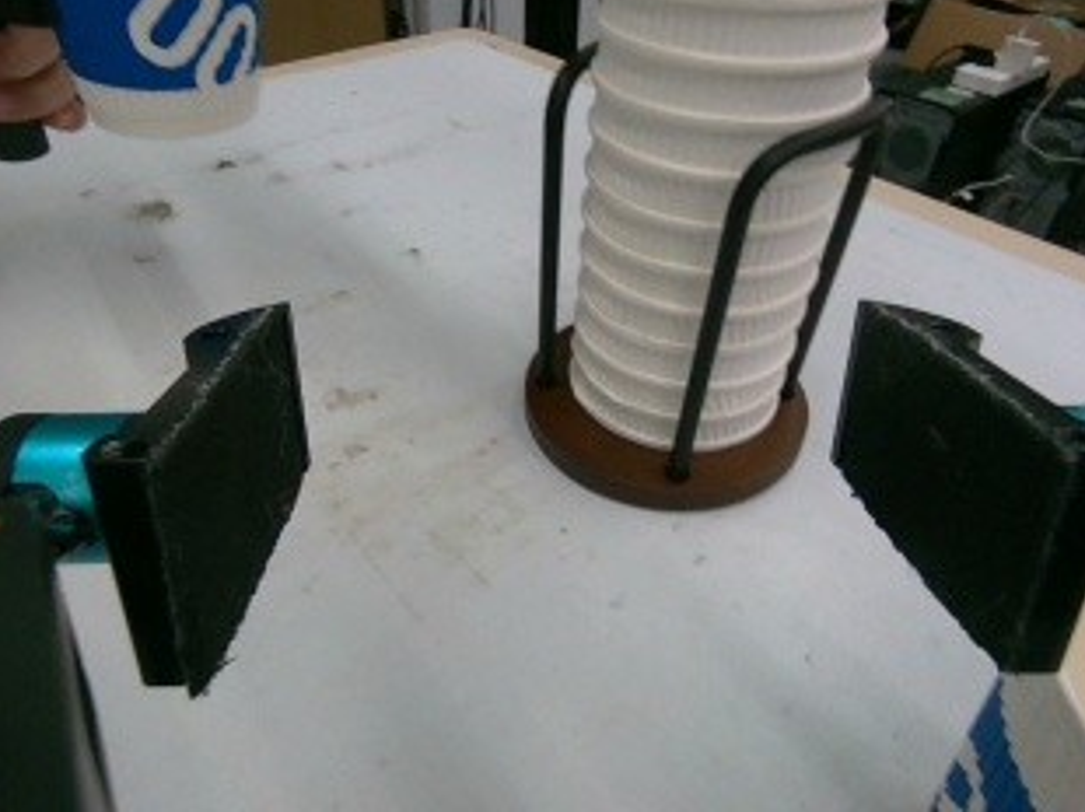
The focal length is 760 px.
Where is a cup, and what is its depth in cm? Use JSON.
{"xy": [159, 29], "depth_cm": 22.3}
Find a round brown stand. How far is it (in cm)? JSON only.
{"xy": [617, 467], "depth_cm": 26.0}
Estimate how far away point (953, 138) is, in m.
1.402
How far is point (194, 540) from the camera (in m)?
0.072
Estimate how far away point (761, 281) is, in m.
0.224
